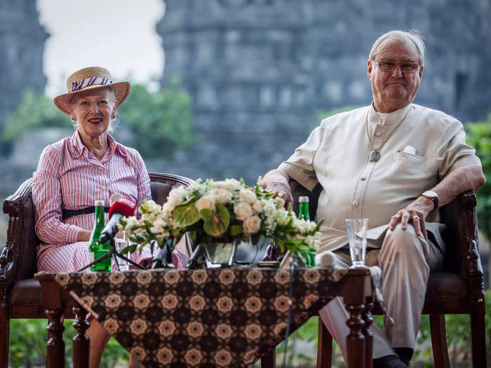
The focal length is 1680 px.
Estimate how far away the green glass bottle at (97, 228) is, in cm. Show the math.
Edges: (96, 200), (101, 271)
Actual span ≈ 25.7 cm
Apparent span = √((101 - 96)² + (271 - 200)²) = 71 px
Distance from the camera = focal length · actual span / apparent span = 1680 · 25.7 / 71 = 608.1 cm
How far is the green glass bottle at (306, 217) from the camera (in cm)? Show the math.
Edges: (302, 196), (309, 266)
Actual span ≈ 26.4 cm
Apparent span = √((309 - 302)² + (266 - 196)²) = 70 px
Distance from the camera = focal length · actual span / apparent span = 1680 · 26.4 / 70 = 633.6 cm
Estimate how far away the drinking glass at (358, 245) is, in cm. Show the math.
Edges: (356, 218), (356, 266)
Actual span ≈ 16.4 cm
Apparent span = 266 - 218 = 48 px
Distance from the camera = focal length · actual span / apparent span = 1680 · 16.4 / 48 = 574.0 cm
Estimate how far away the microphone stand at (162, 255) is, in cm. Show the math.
Edges: (169, 238), (169, 267)
Actual span ≈ 9.9 cm
Apparent span = 267 - 238 = 29 px
Distance from the camera = focal length · actual span / apparent span = 1680 · 9.9 / 29 = 573.5 cm
